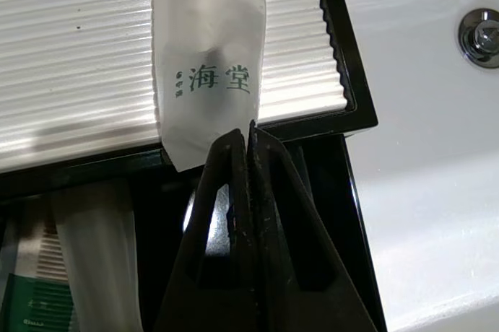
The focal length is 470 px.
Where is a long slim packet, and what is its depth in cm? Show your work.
Location: (206, 26)
Edges: (152, 37), (264, 37)
Span in the image = 264 - 152 = 112 px
Physical span ≈ 3.7 cm
Depth = focal length * physical span / span in the image = 470 * 3.7 / 112 = 15.5 cm
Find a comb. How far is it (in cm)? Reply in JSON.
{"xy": [37, 315], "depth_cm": 18.9}
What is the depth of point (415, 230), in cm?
35.3
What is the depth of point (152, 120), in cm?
15.9
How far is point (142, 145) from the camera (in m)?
0.158
